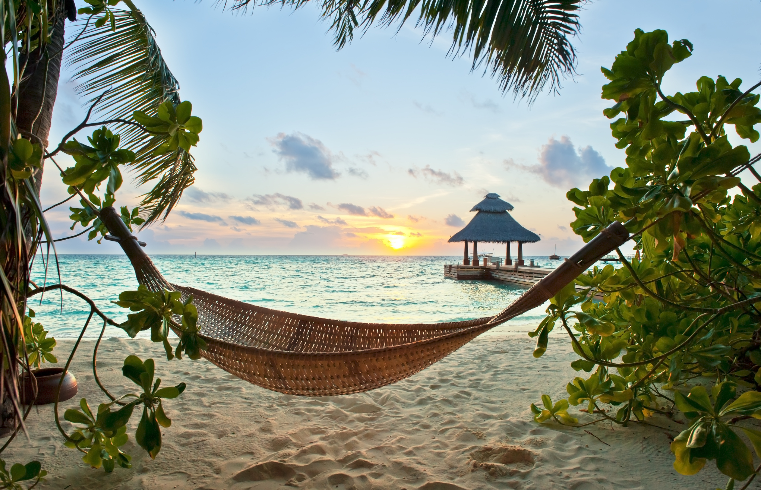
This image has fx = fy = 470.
Is the palm tree trunk near 41,87's width bigger than 0.096 m? (Y/N)
Answer:
Y
wondering how long the clay pot is
Answer:
0.46 m
Who is nearer to the camera, the clay pot or the palm tree trunk near 41,87?
Answer:
the palm tree trunk
How far are the clay pot near 48,386 and the palm tree trunk near 41,87 from each other?
Answer:
2.34 m
